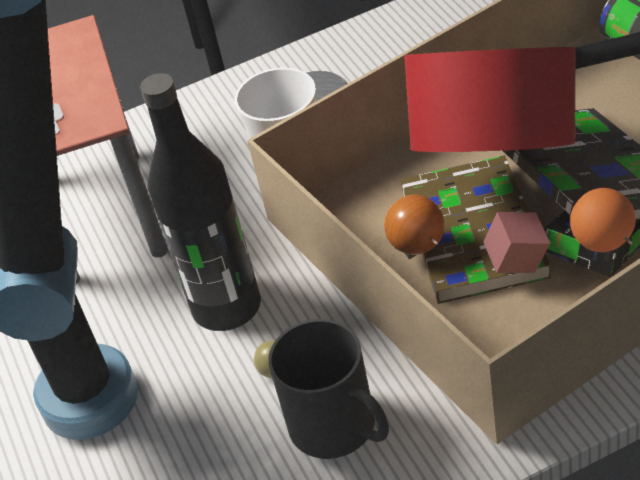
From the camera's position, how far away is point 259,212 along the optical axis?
1431 millimetres

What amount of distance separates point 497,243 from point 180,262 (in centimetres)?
31.7

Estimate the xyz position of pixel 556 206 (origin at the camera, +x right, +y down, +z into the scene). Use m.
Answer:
(0.256, -0.036, 1.361)

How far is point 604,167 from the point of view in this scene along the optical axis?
51.88 inches

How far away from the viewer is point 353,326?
129.2 cm

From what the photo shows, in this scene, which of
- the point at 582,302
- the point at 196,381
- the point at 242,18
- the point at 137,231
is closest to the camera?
the point at 582,302

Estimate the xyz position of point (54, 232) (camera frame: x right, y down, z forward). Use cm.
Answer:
(-22.8, -0.6, 108.4)

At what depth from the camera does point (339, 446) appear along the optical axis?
117.1cm

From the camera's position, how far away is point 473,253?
130.5cm

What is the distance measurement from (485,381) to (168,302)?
0.40 meters

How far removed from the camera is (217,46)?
2.33 m

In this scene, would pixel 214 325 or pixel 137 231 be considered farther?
pixel 137 231

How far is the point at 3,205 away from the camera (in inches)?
41.20

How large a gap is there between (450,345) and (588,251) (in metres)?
0.21

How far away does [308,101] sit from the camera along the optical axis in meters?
1.38

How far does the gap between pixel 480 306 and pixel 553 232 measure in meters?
0.10

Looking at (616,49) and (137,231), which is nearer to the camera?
(616,49)
